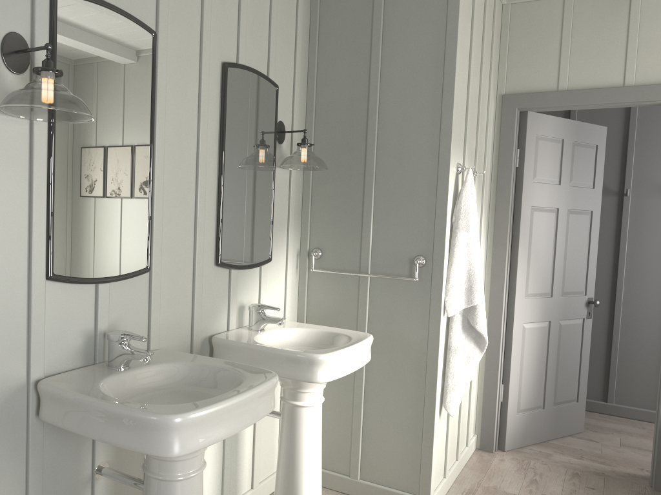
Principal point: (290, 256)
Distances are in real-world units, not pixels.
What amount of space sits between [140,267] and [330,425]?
1485 millimetres

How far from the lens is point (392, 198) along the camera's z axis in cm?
275

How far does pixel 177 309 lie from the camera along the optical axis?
2184mm

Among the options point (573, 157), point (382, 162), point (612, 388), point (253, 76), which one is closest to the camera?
point (253, 76)

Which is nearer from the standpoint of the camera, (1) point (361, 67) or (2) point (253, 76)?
(2) point (253, 76)

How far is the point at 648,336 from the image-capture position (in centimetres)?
424

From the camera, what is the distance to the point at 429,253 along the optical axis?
8.77 ft

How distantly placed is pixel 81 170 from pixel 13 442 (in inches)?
31.9

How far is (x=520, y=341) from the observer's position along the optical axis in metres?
3.55

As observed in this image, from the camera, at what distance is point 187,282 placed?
2.23 meters

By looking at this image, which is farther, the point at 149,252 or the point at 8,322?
the point at 149,252

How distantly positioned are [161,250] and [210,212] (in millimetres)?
331

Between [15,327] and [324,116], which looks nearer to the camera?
[15,327]

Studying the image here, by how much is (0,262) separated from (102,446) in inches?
28.5

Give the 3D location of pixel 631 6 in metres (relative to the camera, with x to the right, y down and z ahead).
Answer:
(1.86, -1.36, 3.10)

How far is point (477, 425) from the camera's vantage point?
11.8 feet

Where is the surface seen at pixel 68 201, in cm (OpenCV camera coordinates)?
(-66, -16, 170)

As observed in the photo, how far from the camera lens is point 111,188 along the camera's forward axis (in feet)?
6.03

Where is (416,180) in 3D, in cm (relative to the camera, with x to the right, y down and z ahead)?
(59, -36, 269)

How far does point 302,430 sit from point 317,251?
0.95 meters

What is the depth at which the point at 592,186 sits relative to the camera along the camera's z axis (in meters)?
3.81

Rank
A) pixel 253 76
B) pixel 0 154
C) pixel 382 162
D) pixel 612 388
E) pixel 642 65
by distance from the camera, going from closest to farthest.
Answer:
1. pixel 0 154
2. pixel 253 76
3. pixel 382 162
4. pixel 642 65
5. pixel 612 388

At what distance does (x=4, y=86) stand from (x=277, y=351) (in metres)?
1.26
